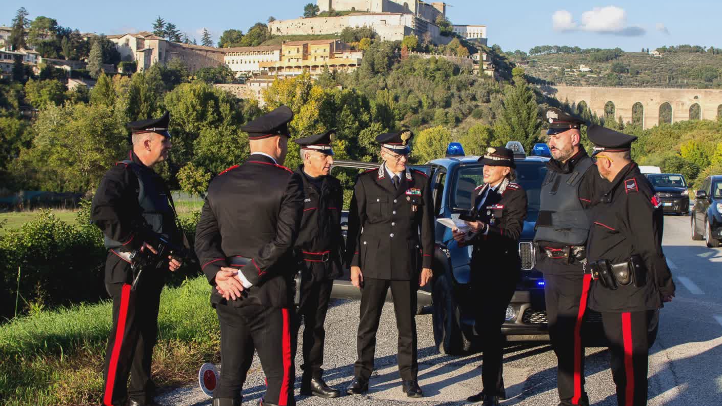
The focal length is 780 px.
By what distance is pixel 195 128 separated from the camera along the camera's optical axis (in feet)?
264

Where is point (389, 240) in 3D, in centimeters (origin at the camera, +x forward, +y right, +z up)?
(605, 22, -29)

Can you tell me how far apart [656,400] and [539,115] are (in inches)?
2971

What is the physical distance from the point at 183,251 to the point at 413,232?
1.75 metres

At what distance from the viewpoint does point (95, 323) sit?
25.7 feet

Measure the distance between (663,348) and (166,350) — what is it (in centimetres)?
459

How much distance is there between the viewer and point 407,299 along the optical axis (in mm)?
6056

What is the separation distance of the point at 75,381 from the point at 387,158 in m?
2.85

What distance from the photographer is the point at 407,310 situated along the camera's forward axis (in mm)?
6015

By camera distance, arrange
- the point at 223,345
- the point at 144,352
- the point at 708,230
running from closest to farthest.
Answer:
the point at 223,345 < the point at 144,352 < the point at 708,230

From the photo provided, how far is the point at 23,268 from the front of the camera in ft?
33.4

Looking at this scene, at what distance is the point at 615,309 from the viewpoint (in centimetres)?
451

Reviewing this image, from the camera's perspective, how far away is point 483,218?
5.72 m

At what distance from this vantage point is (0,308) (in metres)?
9.91

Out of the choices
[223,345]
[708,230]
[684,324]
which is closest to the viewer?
[223,345]

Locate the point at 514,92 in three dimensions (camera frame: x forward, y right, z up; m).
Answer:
(69.95, 13.79, 9.95)

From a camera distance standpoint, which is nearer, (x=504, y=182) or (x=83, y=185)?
(x=504, y=182)

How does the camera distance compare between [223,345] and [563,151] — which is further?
[563,151]

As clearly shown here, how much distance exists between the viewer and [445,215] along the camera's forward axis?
7814 mm

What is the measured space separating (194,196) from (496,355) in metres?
63.3

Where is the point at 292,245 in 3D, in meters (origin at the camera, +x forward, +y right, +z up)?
(4.24, -0.37, -0.23)

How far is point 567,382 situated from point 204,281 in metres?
7.42

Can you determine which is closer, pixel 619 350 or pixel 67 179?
pixel 619 350
